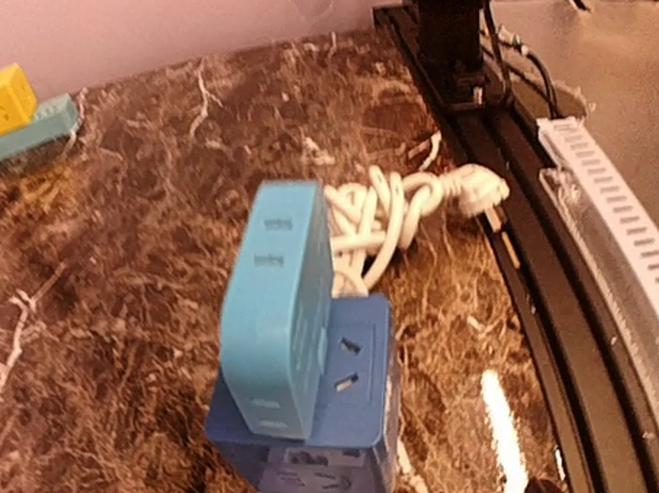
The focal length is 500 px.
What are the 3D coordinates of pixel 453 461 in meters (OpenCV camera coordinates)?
(0.061, 0.101, 0.218)

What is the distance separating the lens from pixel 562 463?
0.207 m

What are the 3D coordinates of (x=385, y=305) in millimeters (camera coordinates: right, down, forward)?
(20, 20, 174)

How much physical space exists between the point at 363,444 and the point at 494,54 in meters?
0.426

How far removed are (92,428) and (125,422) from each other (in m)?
0.022

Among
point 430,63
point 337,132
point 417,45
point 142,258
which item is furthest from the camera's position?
point 417,45

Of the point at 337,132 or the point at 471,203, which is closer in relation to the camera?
the point at 471,203

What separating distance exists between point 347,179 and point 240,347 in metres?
0.278

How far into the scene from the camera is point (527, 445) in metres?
0.217

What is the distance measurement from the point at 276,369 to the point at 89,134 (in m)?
0.493

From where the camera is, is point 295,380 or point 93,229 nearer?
point 295,380

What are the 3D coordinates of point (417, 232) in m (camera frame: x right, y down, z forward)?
(0.058, -0.009, 0.327)

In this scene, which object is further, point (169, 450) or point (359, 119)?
point (359, 119)

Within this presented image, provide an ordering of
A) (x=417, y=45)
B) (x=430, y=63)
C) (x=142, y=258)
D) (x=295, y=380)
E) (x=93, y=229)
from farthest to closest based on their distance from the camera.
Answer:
(x=417, y=45)
(x=430, y=63)
(x=93, y=229)
(x=142, y=258)
(x=295, y=380)

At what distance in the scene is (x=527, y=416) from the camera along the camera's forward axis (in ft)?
0.748

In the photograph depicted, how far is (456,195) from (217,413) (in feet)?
0.686

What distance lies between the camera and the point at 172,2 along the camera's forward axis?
2.010 ft

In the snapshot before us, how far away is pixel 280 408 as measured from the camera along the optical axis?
4.89 inches

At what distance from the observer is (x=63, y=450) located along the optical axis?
238 mm

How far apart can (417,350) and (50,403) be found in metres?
0.223

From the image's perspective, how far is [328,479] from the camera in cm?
16.3

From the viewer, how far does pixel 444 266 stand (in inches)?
11.98

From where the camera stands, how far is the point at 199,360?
0.907ft
